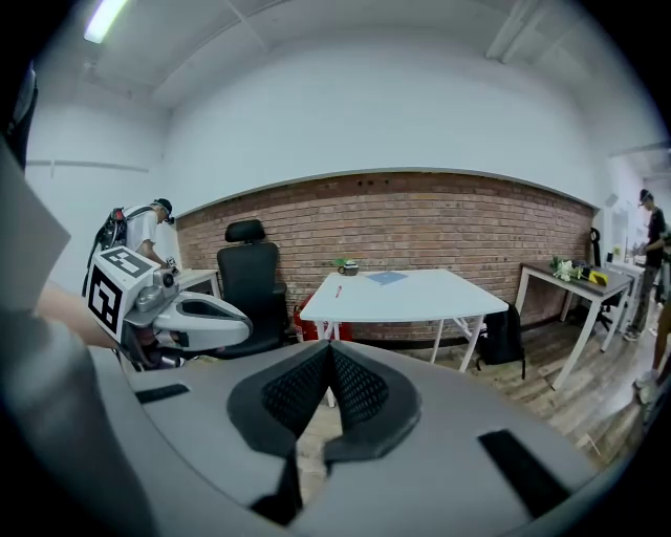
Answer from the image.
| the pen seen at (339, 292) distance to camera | 75.2 centimetres |
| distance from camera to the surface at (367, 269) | 119.8 centimetres |
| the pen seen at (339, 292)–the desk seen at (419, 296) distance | 36.6 centimetres |
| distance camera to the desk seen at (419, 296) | 62.2 centimetres |
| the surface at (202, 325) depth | 13.1 centimetres |
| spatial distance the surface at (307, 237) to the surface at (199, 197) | 121.6 centimetres |
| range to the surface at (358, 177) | 108.2 centimetres |
